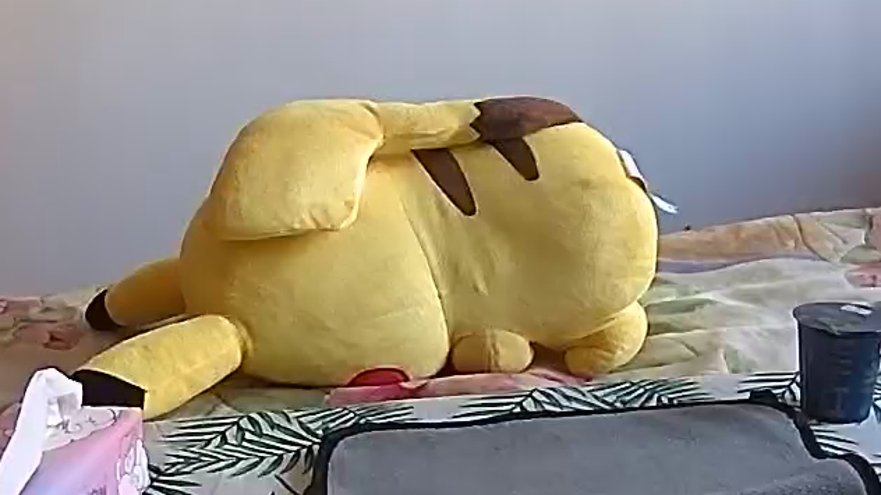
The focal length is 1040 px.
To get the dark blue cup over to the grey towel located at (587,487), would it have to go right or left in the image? left
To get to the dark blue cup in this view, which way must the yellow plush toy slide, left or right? right
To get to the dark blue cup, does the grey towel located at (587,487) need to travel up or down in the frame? up
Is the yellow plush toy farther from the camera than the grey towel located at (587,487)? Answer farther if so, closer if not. farther
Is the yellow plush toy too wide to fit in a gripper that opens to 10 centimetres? Yes.
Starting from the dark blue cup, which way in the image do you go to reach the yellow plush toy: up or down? up
